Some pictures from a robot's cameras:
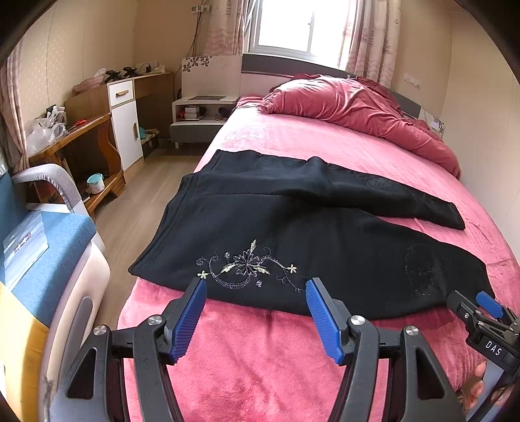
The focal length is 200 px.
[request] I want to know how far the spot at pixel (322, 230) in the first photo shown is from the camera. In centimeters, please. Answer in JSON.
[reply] {"answer_cm": 31.3}
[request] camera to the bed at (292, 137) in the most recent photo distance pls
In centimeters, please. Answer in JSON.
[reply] {"answer_cm": 67.0}
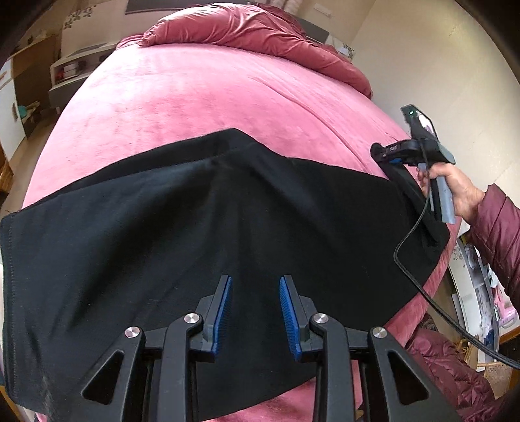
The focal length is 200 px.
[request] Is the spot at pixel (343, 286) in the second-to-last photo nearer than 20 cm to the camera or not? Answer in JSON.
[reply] {"answer": false}
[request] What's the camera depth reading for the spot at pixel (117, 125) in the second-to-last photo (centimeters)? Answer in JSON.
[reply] {"answer_cm": 93.8}
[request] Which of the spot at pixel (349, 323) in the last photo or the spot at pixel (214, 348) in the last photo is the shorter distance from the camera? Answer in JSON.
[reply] {"answer": "spot at pixel (214, 348) in the last photo"}
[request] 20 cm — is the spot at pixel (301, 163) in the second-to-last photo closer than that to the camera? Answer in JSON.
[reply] {"answer": false}
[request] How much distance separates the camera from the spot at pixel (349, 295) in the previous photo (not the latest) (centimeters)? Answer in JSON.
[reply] {"answer_cm": 23.4}
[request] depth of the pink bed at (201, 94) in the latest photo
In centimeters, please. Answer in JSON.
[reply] {"answer_cm": 29.8}
